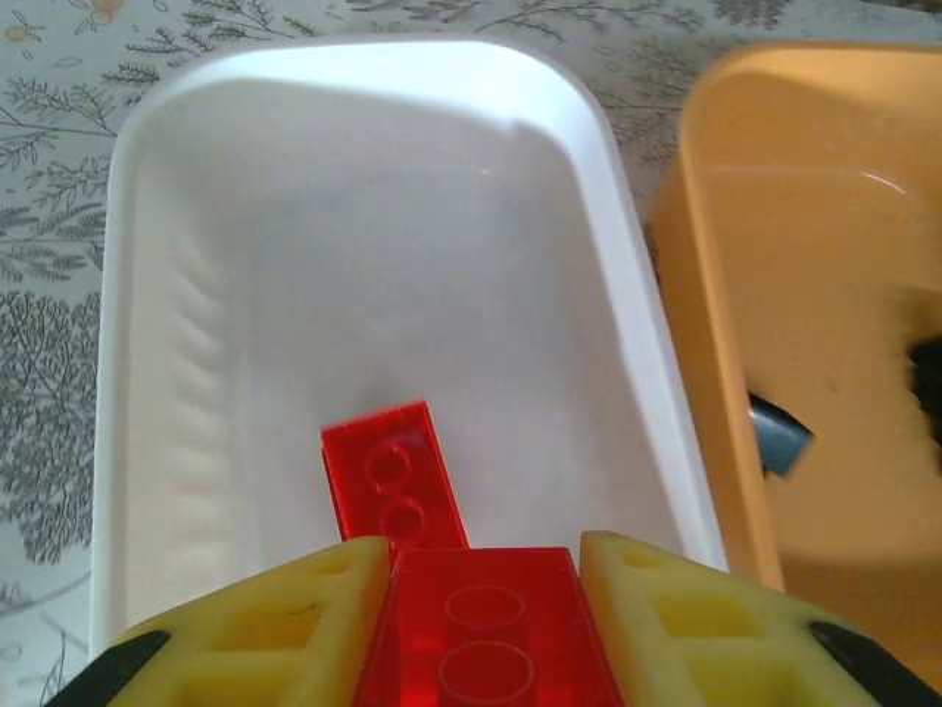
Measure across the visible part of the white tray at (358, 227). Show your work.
Actual size ≈ 16.4 cm
Opposite edges: (100, 362), (654, 285)
Apparent size = √((654 - 100)² + (362 - 285)²) = 559 px
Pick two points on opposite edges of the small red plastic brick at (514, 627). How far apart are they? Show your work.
Actual size ≈ 2.8 cm
Opposite edges: (377, 627), (593, 627)
Apparent size = 593 - 377 = 216 px
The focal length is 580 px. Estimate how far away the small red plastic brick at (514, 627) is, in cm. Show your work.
Depth = focal length · actual size / apparent size = 580 · 2.8 / 216 = 7.5 cm
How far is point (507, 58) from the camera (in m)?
0.204
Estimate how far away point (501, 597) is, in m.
0.079
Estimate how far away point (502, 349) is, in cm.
23.5
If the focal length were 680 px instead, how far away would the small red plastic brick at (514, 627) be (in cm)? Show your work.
Depth = focal length · actual size / apparent size = 680 · 2.8 / 216 = 8.8 cm
